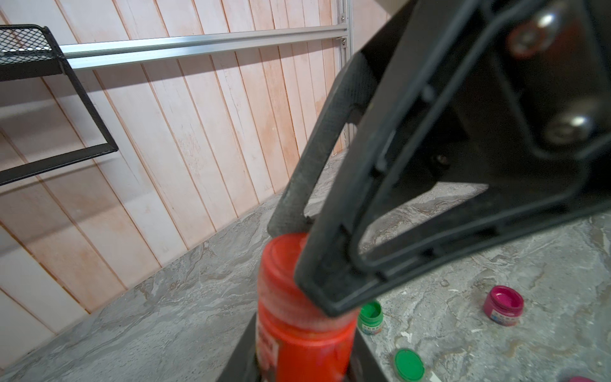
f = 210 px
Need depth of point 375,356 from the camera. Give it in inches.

10.3in, roughly.

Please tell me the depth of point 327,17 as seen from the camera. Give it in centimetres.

Maybe 64.0cm.

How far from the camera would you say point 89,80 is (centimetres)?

Its depth is about 34.6cm.

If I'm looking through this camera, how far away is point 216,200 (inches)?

Somewhere near 21.0in.

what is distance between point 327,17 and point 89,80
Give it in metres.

I'd say 0.607m.

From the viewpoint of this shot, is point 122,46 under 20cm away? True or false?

false

